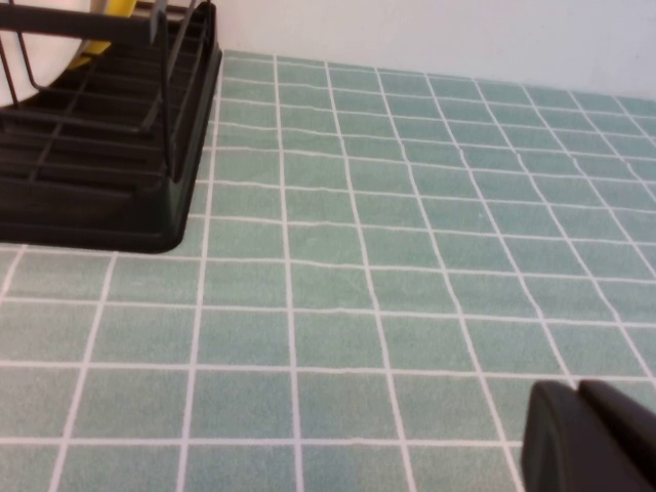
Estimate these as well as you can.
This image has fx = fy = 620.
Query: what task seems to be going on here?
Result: hard to say, maybe handling dishes
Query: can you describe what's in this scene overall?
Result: it's a green tiled surface with pale grout lines, running back to a whitish wall. a black rack sits at the upper left with something white and something yellow in it. a dark, blurry shape, probably part of the gripper, pokes in at the bottom right.
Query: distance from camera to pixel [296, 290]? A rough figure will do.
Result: 0.33 meters
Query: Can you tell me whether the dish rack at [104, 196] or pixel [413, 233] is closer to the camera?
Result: The dish rack at [104, 196]
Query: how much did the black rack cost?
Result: i can't tell its price from a photo.
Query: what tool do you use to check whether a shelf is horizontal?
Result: a spirit level
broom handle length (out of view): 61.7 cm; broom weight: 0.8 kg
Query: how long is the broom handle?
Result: 61.7 cm
